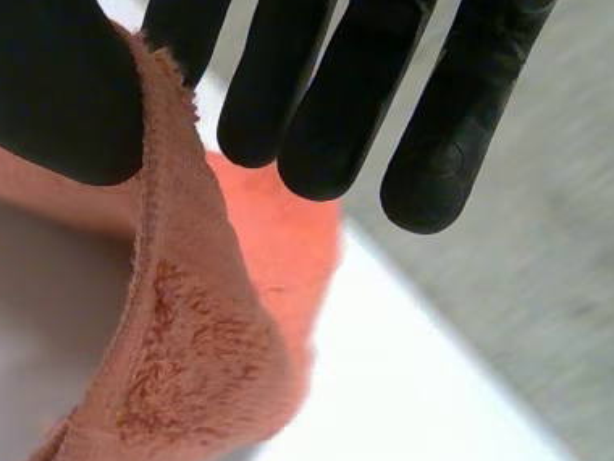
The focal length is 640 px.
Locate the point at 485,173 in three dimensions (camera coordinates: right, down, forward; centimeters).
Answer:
(16.8, -5.4, 63.2)

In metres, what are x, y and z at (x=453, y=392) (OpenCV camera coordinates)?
(0.125, 0.139, 0.573)

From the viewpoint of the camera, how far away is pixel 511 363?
64.5cm

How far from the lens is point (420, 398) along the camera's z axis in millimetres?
524

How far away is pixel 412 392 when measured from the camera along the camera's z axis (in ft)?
1.704

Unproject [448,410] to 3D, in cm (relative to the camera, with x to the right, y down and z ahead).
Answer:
(11.4, 14.6, 54.0)

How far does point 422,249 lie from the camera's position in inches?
26.04

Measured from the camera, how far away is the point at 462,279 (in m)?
0.651

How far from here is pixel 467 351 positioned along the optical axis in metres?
0.652

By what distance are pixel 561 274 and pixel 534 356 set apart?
84 millimetres

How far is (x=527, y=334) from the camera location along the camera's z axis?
636 mm

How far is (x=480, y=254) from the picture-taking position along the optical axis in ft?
2.106

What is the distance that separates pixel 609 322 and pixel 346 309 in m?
0.250

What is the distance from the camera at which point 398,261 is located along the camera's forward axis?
672mm
